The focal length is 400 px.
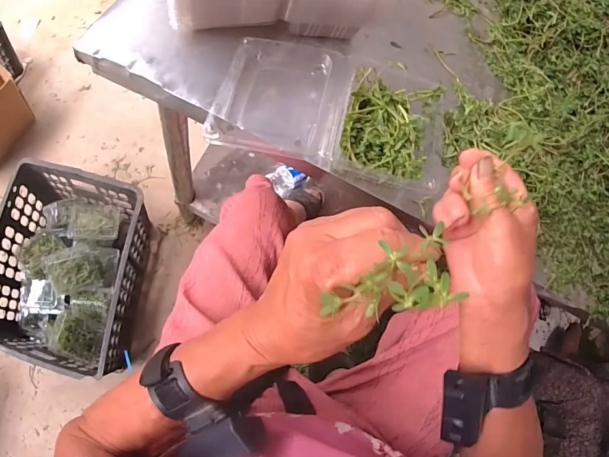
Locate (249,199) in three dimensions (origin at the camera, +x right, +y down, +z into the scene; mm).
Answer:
(-75, -38, 534)

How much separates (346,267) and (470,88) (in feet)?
1.32

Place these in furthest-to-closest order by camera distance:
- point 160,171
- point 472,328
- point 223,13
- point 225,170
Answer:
point 160,171 → point 225,170 → point 223,13 → point 472,328

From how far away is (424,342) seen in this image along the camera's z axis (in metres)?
0.40

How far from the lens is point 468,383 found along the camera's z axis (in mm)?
259

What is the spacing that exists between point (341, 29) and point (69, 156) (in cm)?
105.2

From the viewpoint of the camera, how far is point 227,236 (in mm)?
505

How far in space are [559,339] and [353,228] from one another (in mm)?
1249

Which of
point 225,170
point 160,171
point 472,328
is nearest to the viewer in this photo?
point 472,328

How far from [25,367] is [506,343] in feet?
4.00

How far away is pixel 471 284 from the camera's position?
0.28 meters

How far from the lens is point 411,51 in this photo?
0.47 metres

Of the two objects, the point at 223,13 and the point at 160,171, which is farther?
the point at 160,171

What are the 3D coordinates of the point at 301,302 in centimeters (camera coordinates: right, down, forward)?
(-0.2, 4.0, 21.5)

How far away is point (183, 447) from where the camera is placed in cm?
26.5

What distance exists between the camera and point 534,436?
27.9cm

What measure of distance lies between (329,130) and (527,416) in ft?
1.04

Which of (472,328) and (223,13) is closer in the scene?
(472,328)

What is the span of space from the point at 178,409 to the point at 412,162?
307mm

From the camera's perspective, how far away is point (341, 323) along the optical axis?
0.22 meters

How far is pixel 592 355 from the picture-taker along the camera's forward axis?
136.7 centimetres

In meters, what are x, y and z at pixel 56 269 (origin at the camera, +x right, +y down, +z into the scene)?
(-0.601, 0.099, 0.828)
